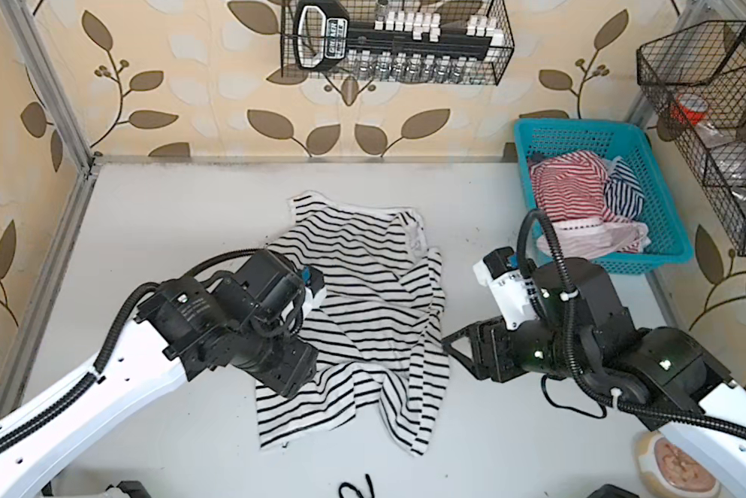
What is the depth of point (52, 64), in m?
1.093
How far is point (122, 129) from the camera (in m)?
1.209
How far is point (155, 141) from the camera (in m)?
1.232
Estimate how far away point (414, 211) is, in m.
1.116
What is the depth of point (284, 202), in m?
1.151
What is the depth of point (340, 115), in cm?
118.1
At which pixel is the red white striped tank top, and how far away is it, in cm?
(569, 188), 107.3 cm
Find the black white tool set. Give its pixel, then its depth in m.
(395, 46), 0.849 m
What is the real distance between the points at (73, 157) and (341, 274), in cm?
66.2
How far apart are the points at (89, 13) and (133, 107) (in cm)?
22.2
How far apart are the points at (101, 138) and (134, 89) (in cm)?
17.7
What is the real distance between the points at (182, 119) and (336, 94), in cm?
33.3
